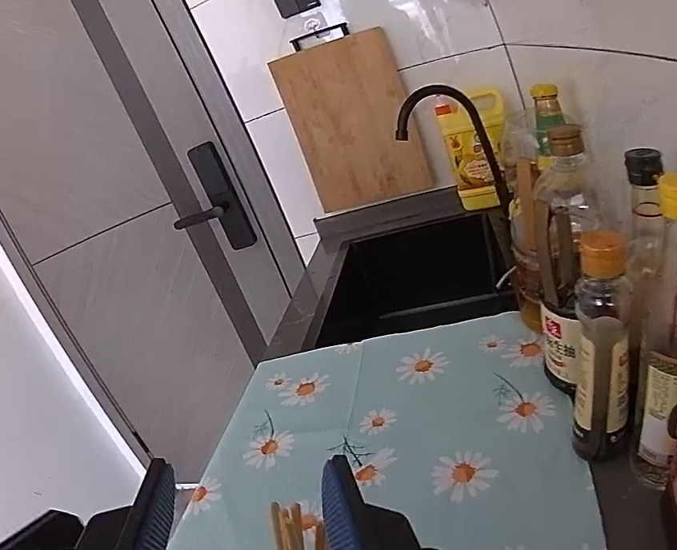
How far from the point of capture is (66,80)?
42.60 inches

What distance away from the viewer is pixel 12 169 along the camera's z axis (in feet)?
3.995

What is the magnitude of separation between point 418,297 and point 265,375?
0.498 meters

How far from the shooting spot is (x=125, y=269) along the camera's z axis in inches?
52.56

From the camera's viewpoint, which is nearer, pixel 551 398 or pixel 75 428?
pixel 551 398

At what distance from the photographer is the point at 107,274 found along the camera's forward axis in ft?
4.428

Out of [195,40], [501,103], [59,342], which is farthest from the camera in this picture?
[59,342]

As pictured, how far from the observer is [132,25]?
100.4 centimetres

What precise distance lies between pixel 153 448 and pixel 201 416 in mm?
320

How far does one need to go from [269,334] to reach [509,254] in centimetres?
77.1

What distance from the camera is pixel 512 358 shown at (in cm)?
55.3

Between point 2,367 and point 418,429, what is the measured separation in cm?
139.2

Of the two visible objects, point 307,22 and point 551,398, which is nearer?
point 551,398

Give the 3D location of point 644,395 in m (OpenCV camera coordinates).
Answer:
(0.242, 0.079, 0.319)

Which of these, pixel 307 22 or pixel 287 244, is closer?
pixel 307 22

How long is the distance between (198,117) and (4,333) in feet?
3.126

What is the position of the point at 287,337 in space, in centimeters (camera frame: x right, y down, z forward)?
(-8.1, 10.0, 77.8)

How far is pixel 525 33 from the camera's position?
0.697m

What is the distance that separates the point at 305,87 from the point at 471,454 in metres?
0.820

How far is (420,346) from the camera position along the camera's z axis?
2.087ft

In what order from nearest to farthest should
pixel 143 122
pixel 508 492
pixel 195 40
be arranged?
pixel 508 492 < pixel 195 40 < pixel 143 122

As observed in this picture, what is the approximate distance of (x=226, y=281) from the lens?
4.270 feet

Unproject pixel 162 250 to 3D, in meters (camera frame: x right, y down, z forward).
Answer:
(-0.478, -0.075, 1.288)
